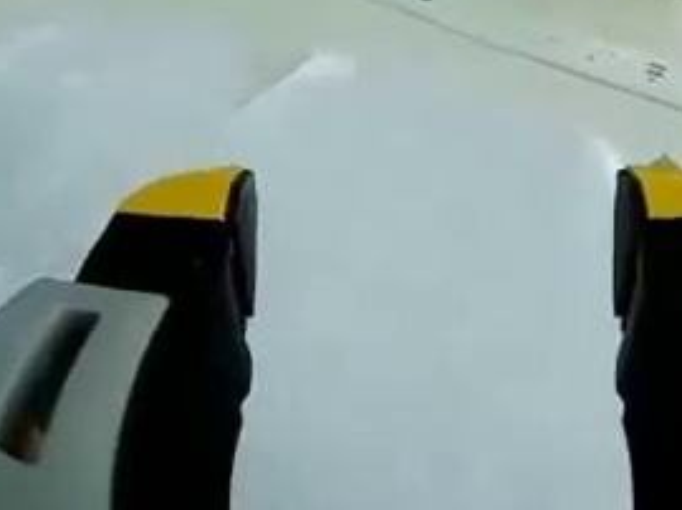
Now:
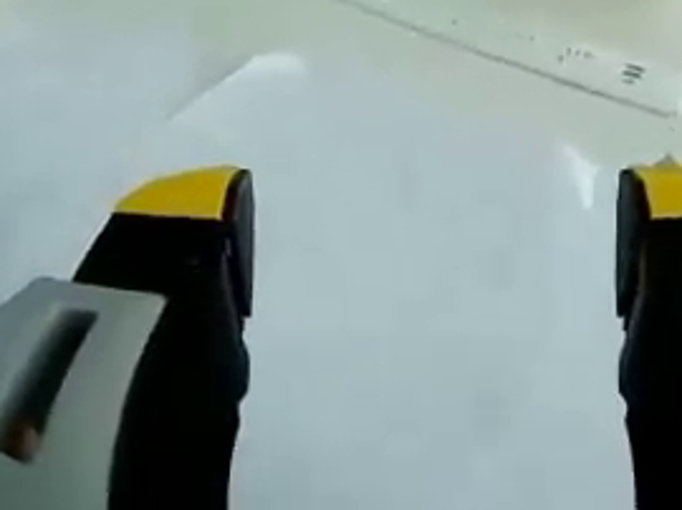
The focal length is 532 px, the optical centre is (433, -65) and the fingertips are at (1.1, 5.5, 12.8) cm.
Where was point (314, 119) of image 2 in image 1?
[363, 115]
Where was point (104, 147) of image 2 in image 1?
[163, 141]
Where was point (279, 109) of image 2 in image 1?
[329, 105]
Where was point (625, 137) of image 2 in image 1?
[647, 134]
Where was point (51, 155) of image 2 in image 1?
[111, 150]
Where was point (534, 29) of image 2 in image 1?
[563, 30]
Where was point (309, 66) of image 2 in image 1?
[357, 66]
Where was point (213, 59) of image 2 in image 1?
[263, 59]
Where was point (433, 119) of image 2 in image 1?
[472, 114]
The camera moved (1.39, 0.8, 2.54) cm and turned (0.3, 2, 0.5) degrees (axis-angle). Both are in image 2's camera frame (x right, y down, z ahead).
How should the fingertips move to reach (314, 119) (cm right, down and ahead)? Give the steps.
Match in image 1: (363, 115)
Lens distortion: too large to triangulate
Estimated depth ≈ 26.5 cm
Right of the camera ≈ -6.3 cm
Down from the camera ≈ 9.8 cm
From the fingertips = (right, down, depth) - fingertips = (-6.3, 9.8, 26.5) - (1.1, 5.5, 12.8) = (-7.4, 4.3, 13.7) cm
Between the fingers? no
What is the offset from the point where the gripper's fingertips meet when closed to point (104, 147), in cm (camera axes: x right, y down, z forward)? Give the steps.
Match in image 1: (163, 141)
Lens distortion: too large to triangulate
Estimated depth ≈ 21.3 cm
Right of the camera ≈ -16.4 cm
Down from the camera ≈ 10.6 cm
From the fingertips = (right, down, depth) - fingertips = (-16.4, 10.6, 21.3) - (1.1, 5.5, 12.8) = (-17.5, 5.1, 8.5) cm
Between the fingers? no
